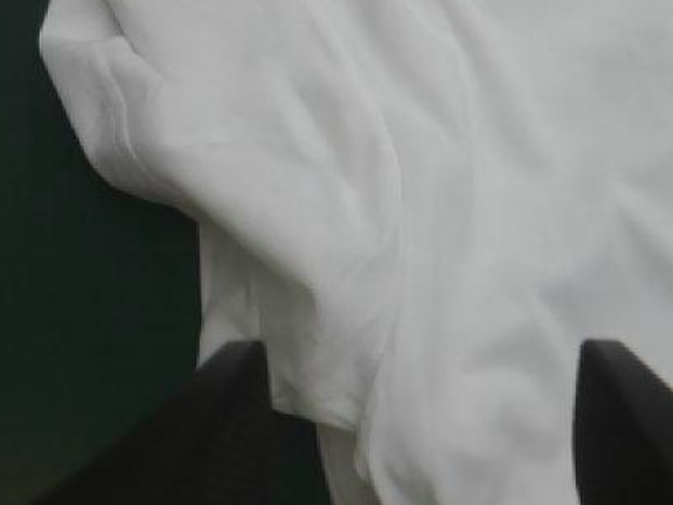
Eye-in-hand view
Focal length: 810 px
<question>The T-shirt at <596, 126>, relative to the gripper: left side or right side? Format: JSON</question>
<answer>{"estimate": "right"}</answer>
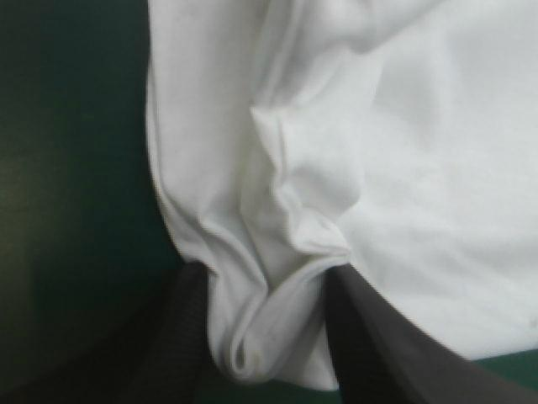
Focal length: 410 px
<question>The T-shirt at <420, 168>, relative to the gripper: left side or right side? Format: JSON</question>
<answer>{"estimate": "right"}</answer>
